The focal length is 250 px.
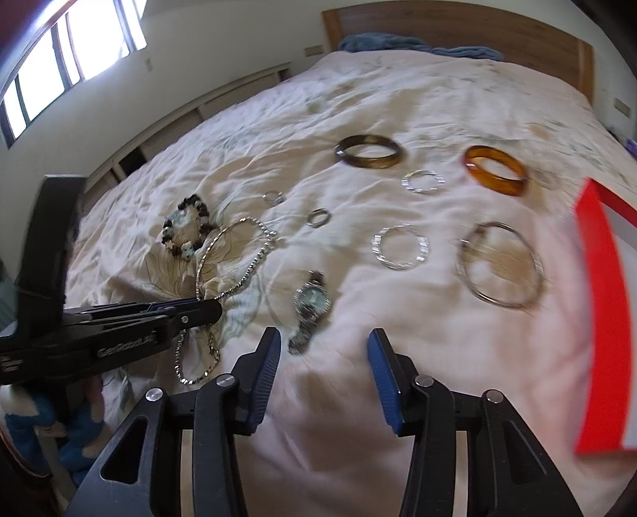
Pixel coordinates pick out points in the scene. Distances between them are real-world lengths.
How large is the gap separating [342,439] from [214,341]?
0.102m

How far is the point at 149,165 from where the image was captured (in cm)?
56.0

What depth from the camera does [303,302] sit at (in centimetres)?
15.8

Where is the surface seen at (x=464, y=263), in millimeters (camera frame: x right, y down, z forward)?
(94, -5, 146)

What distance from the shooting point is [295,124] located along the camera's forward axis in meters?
0.367

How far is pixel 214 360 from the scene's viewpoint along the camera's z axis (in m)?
0.140

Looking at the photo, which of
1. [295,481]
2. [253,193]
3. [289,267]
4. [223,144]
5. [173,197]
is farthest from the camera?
[223,144]

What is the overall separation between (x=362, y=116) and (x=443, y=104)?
0.634 feet

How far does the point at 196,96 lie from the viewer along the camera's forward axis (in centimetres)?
108.8

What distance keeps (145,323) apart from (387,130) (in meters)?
0.331

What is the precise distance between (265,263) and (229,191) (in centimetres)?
12.2

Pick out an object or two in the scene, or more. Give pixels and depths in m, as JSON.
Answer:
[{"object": "silver wristwatch", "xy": [311, 308], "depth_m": 0.154}]

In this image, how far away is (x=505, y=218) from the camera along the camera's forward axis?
155 millimetres

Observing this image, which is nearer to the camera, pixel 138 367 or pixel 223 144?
pixel 138 367

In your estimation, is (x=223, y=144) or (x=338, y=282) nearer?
(x=338, y=282)

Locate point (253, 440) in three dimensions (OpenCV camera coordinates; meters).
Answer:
(-0.037, 0.087, 0.101)

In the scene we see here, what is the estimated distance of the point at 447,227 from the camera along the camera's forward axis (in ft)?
0.552

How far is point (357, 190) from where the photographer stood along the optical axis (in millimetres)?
216
